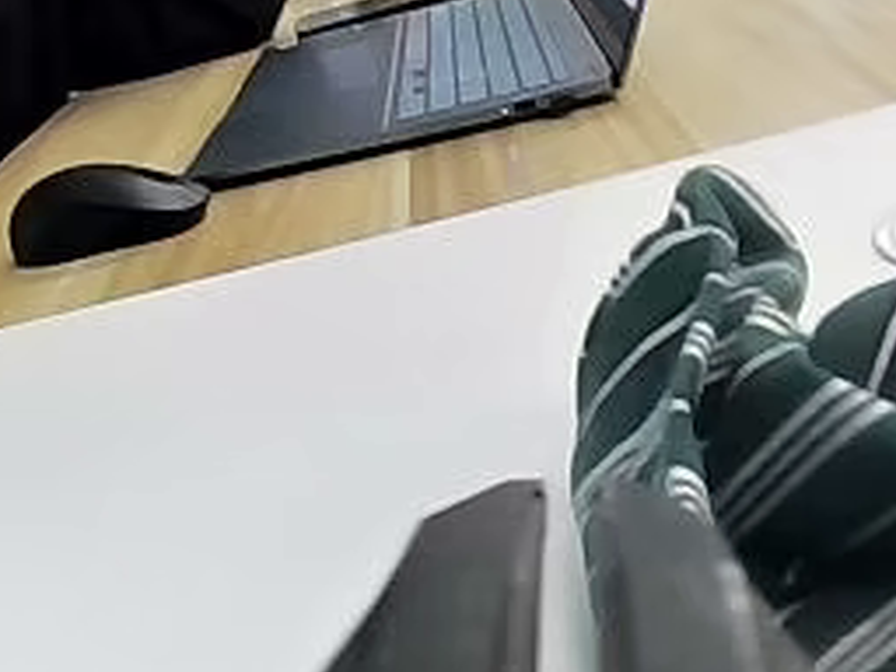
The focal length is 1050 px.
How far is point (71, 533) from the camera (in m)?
0.27
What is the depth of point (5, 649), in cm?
23.9
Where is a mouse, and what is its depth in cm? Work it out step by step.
Position in the image: (92, 208)
Endpoints: (10, 229), (198, 184)
Span in the image = √((198 - 10)² + (229 - 184)²) = 193 px
Actual span ≈ 8.8 cm
Distance from the camera = focal length × actual span / span in the image = 1050 × 8.8 / 193 = 47.9 cm
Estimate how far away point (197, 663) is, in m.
0.22
